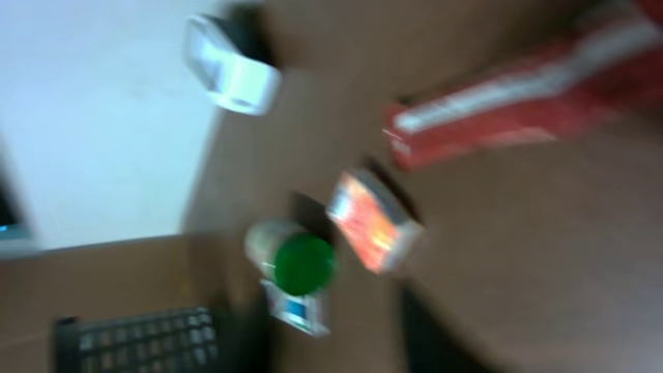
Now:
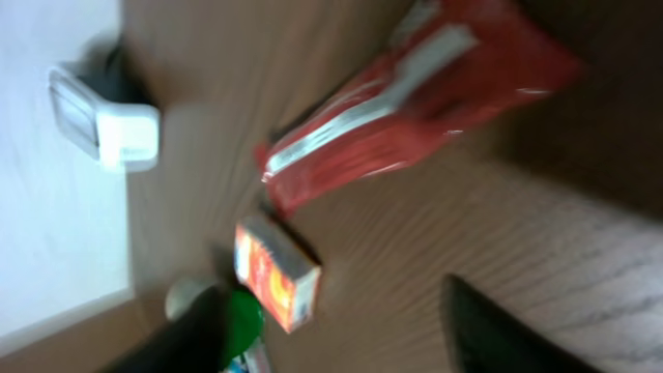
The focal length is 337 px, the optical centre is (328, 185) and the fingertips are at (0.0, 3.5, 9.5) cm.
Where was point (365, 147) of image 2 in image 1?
[513, 119]
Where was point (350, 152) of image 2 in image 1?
[495, 122]
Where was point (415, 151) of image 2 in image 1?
[572, 127]
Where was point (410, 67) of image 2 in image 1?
[594, 51]
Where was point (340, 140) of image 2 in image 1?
[489, 110]
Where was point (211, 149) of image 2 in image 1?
[327, 108]
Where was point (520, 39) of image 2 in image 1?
out of view
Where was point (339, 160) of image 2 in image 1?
[479, 127]
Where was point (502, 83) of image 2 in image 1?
out of view
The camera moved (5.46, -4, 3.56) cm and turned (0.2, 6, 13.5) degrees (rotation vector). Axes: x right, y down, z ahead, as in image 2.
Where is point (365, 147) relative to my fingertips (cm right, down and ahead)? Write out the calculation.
Same point in image 1: (513, 119)
Lens distortion: small
With the camera's turn undone = (513, 119) rotated by (-0.2, -6, -13.5) degrees = (451, 88)
Disparity in x = 451 - 365 = 86 px
Pixels from centre = 451 - 328 = 123 px
Depth = (focal length * move right - pixels from centre * move ahead) / disparity = (337 * 5.46 - 123 * 3.56) / 86 = (1840.02 - 437.88) / 86 = 1402.14 / 86 = 16.3 cm
Right of the camera = (x - centre x) * depth / focal length = (365 - 328) * 16.3 / 337 = 1.8 cm
Down from the camera = (y - centre y) * depth / focal length = (147 - 185) * 16.3 / 337 = -1.8 cm
Offset = (right, down, depth) - fingertips = (1.8, -1.8, 16.3) - (0.0, 3.5, 9.5) = (1.8, -5.3, 6.8) cm
Between the fingers? no
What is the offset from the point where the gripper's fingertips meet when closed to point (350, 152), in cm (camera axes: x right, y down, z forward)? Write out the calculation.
Same point in image 1: (495, 122)
Lens distortion: small
With the camera's turn undone = (495, 122) rotated by (-0.2, -6, -13.5) degrees = (435, 94)
Disparity in x = 435 - 350 = 85 px
Pixels from centre = 435 - 328 = 107 px
Depth = (focal length * move right - pixels from centre * move ahead) / disparity = (337 * 5.46 - 107 * 3.56) / 85 = (1840.02 - 380.92) / 85 = 1459.1 / 85 = 17.2 cm
Right of the camera = (x - centre x) * depth / focal length = (350 - 328) * 17.2 / 337 = 1.1 cm
Down from the camera = (y - centre y) * depth / focal length = (152 - 185) * 17.2 / 337 = -1.7 cm
Offset = (right, down, depth) - fingertips = (1.1, -1.7, 17.2) - (0.0, 3.5, 9.5) = (1.1, -5.2, 7.7) cm
Between the fingers? no
